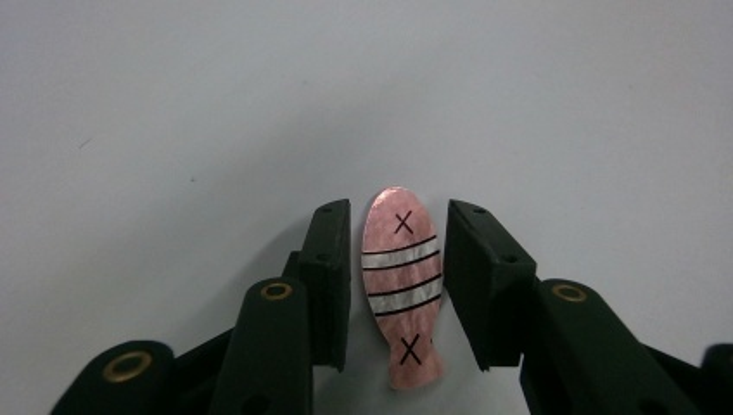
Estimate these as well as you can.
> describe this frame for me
A black two-finger gripper is positioned around a flat pink fish-shaped piece with white bands, black lines and X marks, on a plain light grey surface.
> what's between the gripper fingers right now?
a flat pink fish-shaped piece
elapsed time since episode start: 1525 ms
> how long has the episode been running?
It has been running for 1525 ms.
> How far away does point (331, 325) sit from the point where this was shot?
7.4 cm
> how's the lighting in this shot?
dim and soft, with faint shadows
> What's the z-distance of the pink fish-shaped tag at (401, 289) from the camera?
9.4 cm
